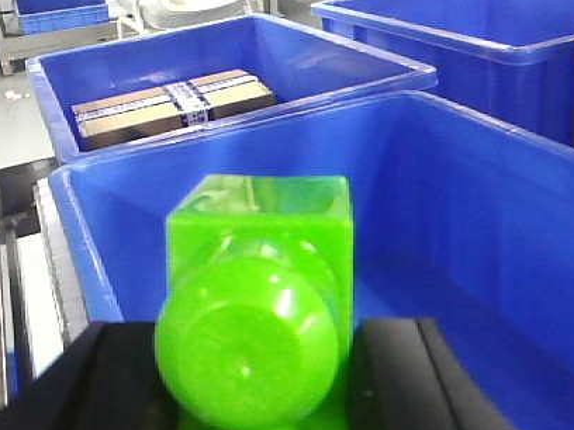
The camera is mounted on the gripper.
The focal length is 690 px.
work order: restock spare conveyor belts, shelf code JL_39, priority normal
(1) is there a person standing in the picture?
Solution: no, nobody's in view.
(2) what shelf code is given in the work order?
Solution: the shelf code is JL_39.
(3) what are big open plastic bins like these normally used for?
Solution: they're normally used for storing, sorting or moving items around.
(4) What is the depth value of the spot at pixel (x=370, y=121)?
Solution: 0.620 m or so.
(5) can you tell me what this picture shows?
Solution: a bright green object is held between dark gripper fingers over an open blue bin, with more blue bins and a taped brown box behind it.
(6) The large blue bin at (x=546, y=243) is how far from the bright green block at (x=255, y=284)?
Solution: approx 0.447 m
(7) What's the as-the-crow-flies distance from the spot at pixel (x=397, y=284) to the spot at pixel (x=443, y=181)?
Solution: It's about 0.097 m.
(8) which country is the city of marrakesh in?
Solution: marrakesh is in morocco.
